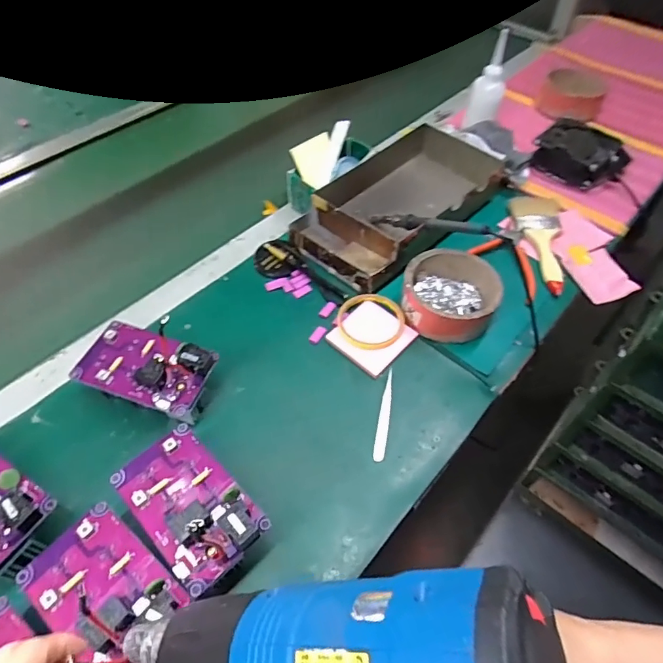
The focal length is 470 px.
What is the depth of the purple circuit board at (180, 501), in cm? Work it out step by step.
Edge pixels: (144, 451), (235, 566)
True size across the line of sight ≈ 13.3 cm
Size in the image = √((235 − 144)² + (566 − 451)²) = 147 px
Distance from the camera = focal length × true size / size in the image = 470 × 13.3 / 147 = 42.5 cm
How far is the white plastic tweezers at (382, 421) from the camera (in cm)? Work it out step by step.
Edge pixels: (392, 369), (377, 462)
True size across the line of sight ≈ 10.9 cm
Size in the image = √((392 − 377)² + (462 − 369)²) = 94 px
Distance from the camera = focal length × true size / size in the image = 470 × 10.9 / 94 = 54.5 cm
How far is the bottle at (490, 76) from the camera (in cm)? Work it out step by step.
Edge pixels: (506, 27), (469, 127)
True size across the line of sight ≈ 18.8 cm
Size in the image = √((506 − 469)² + (127 − 27)²) = 107 px
Distance from the camera = focal length × true size / size in the image = 470 × 18.8 / 107 = 82.6 cm
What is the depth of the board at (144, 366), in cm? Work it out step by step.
Edge pixels: (75, 365), (200, 412)
True size across the line of sight ≈ 15.1 cm
Size in the image = √((200 − 75)² + (412 − 365)²) = 134 px
Distance from the camera = focal length × true size / size in the image = 470 × 15.1 / 134 = 53.0 cm
